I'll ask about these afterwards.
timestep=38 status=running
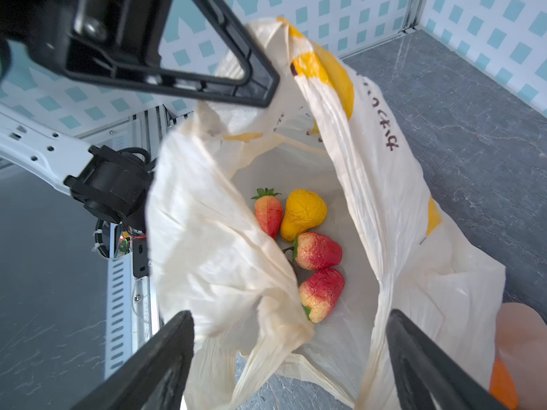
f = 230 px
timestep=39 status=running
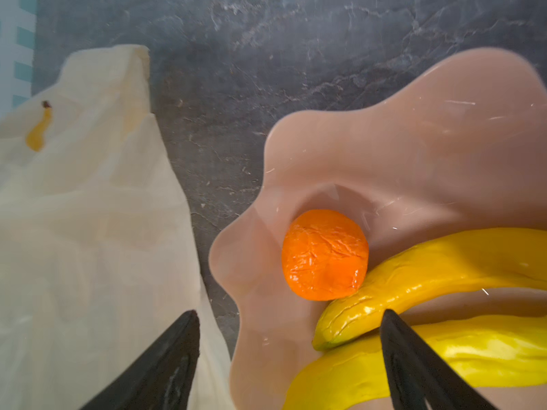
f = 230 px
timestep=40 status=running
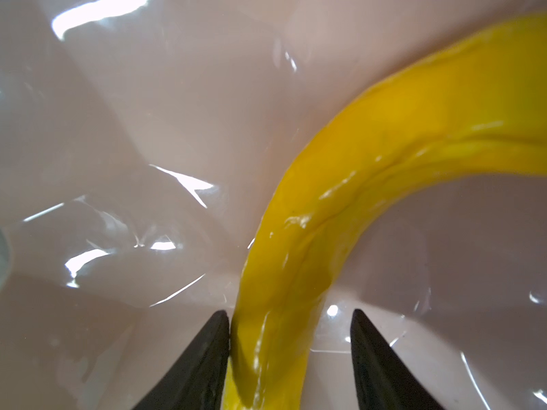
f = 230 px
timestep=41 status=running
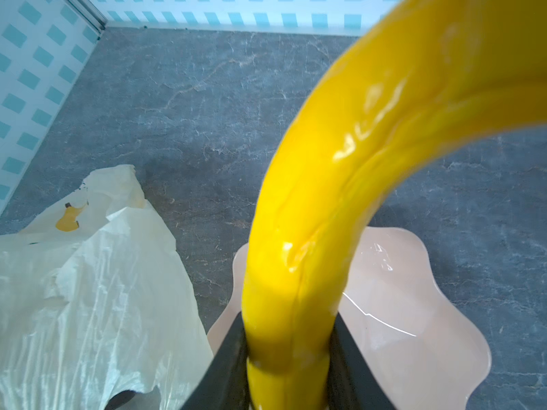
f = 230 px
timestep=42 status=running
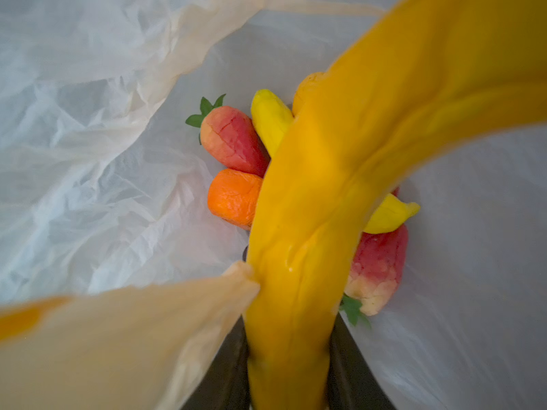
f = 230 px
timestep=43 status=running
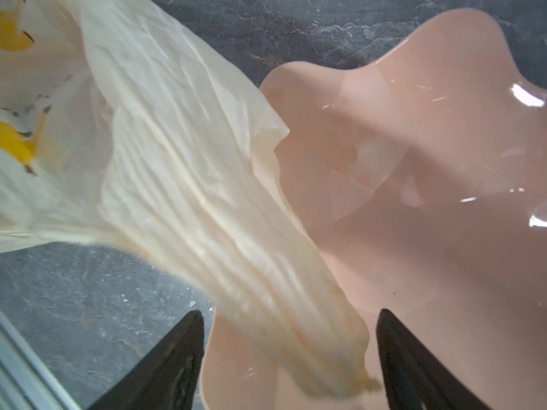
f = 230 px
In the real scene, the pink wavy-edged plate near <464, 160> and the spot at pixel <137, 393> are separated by 7.4 in, point to point.
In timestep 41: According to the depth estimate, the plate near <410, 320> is 9.2 in from the camera.
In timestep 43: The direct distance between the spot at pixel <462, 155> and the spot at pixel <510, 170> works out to 1.0 in.
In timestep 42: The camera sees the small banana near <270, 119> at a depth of 7.1 in.
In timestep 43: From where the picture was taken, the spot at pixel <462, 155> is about 5.3 in away.
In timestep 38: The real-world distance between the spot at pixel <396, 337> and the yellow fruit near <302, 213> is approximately 10.2 in.
